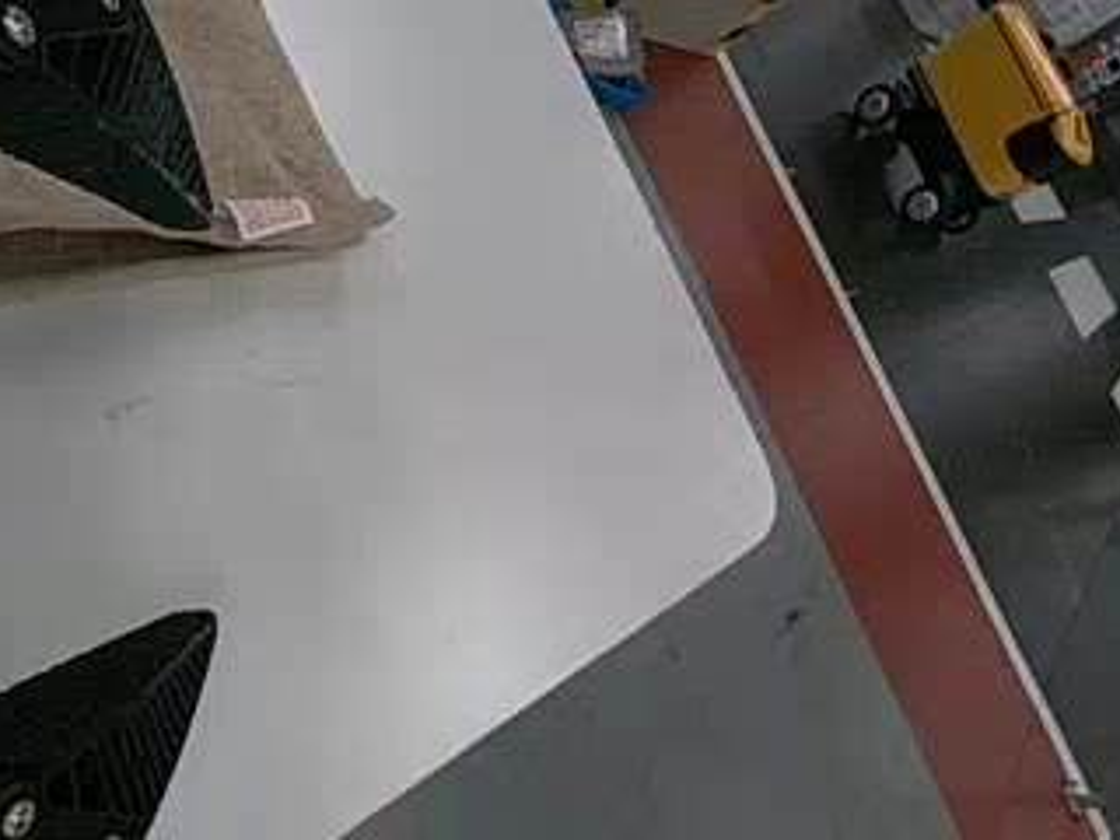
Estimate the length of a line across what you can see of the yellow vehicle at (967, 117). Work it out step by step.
Real size ≈ 72.3 cm
Opposite edges: (934, 55), (1009, 197)
Apparent size = sqrt((1009 - 934)^2 + (197 - 55)^2) = 161 px
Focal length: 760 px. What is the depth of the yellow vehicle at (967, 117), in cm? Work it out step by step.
Distance from the camera = focal length * real size / apparent size = 760 * 72.3 / 161 = 341.3 cm
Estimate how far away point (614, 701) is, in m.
1.425
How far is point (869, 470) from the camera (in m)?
2.416
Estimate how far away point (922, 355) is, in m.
3.091
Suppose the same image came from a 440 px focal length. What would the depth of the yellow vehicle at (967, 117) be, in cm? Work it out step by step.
Distance from the camera = focal length * real size / apparent size = 440 * 72.3 / 161 = 197.6 cm
